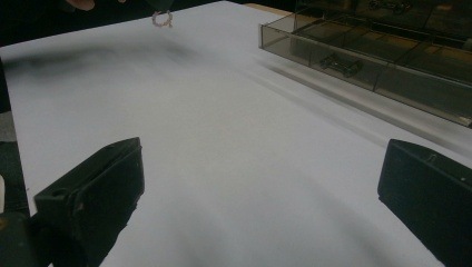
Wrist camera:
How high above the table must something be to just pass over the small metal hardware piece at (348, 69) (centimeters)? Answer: About 5.1 cm
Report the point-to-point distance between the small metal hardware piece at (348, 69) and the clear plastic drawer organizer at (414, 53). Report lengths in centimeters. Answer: About 9.0 cm
